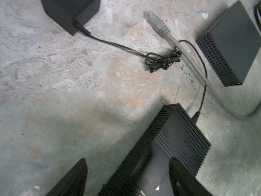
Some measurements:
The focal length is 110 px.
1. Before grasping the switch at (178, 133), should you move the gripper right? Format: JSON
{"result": true}
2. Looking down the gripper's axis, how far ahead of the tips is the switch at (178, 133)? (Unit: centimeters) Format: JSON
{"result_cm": 3}
